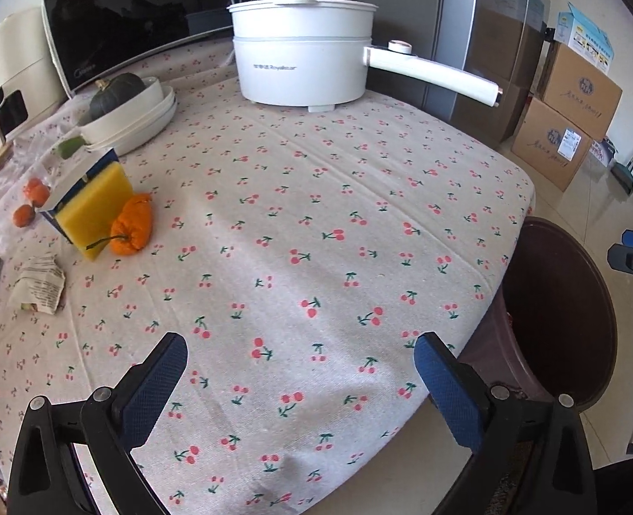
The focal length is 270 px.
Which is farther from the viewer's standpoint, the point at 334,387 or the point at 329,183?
the point at 329,183

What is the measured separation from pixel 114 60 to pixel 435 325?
573 mm

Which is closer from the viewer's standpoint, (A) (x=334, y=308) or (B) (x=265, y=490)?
(B) (x=265, y=490)

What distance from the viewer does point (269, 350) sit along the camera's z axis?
6.73 inches

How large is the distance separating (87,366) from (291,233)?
208 millimetres

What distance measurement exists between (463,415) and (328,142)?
0.314 meters

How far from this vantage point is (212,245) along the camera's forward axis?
21.9 cm

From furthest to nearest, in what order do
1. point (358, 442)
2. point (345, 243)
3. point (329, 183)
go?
point (329, 183), point (345, 243), point (358, 442)

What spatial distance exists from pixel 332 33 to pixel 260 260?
314 millimetres

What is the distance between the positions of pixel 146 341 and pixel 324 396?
0.441 ft

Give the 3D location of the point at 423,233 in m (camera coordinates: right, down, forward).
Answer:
(0.092, -0.020, 0.222)

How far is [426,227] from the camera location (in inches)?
8.96

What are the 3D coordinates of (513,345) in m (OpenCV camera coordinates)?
(0.182, 0.080, 0.192)

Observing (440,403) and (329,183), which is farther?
(329,183)

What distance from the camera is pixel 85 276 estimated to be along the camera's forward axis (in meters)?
0.196

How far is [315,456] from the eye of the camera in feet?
0.419

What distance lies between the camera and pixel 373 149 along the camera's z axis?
1.001 feet

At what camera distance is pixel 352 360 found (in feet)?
0.521

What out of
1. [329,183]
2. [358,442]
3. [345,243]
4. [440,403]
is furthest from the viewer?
[329,183]

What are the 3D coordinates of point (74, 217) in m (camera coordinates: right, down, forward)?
(-0.215, -0.036, 0.170)

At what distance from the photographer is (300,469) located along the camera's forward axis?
12.6 cm

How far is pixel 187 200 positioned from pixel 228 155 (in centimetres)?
8.2

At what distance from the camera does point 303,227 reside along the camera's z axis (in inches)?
8.84
